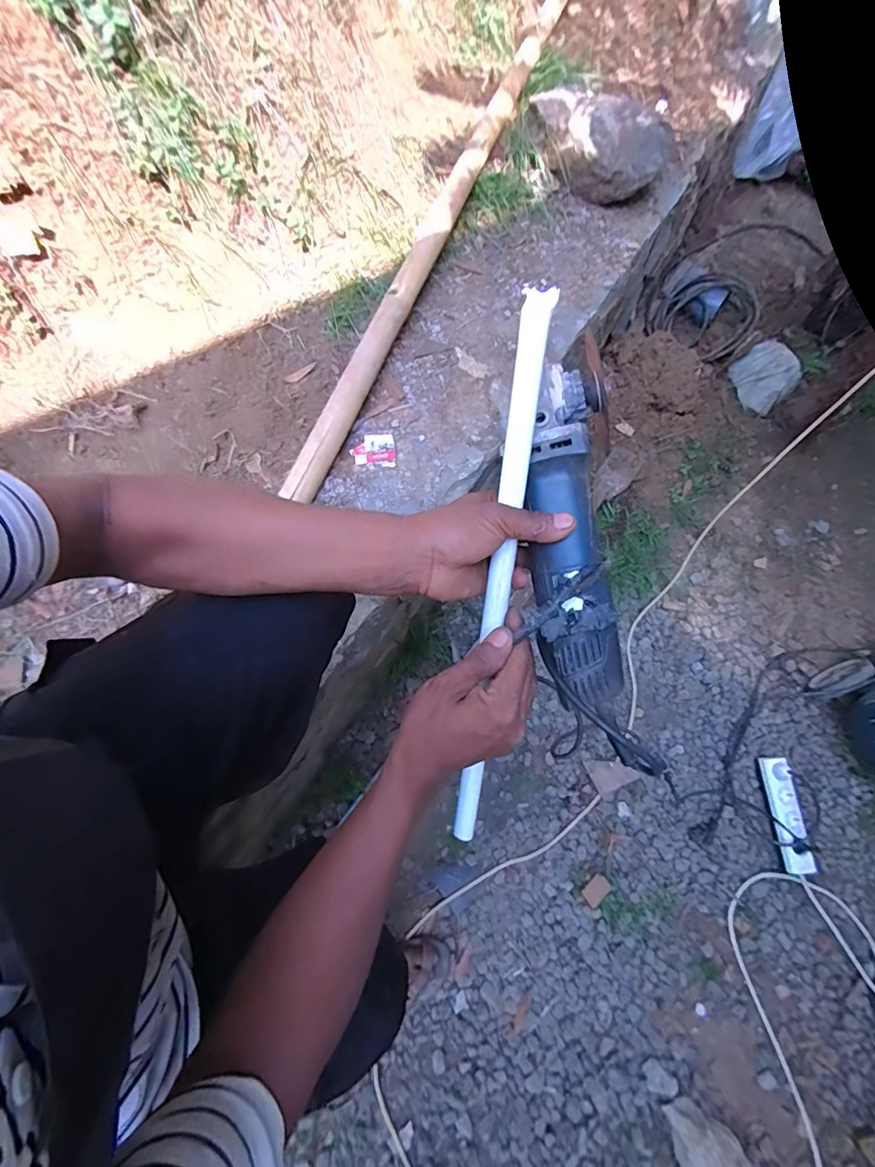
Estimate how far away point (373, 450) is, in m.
0.895
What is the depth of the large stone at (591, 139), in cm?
108.6
